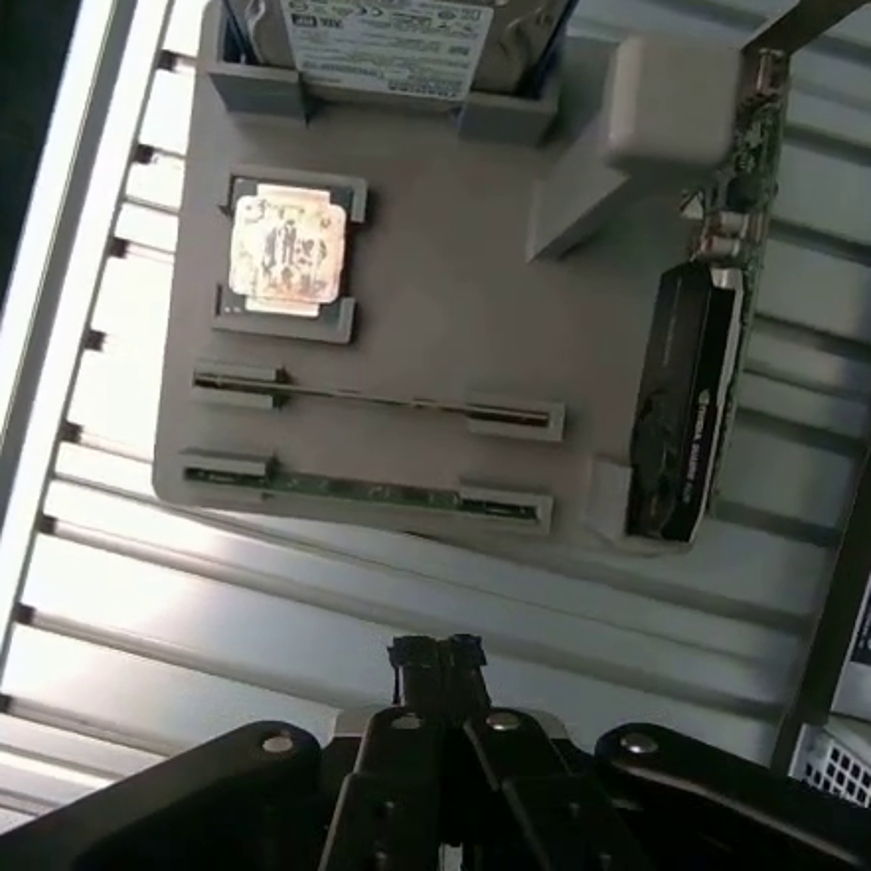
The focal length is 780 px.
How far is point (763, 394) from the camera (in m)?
0.325
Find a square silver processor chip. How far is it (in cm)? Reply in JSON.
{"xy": [287, 247], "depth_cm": 30.1}
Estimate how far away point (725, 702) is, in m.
0.327
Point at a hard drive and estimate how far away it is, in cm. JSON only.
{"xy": [401, 10], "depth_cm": 22.3}
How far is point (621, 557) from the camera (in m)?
0.325
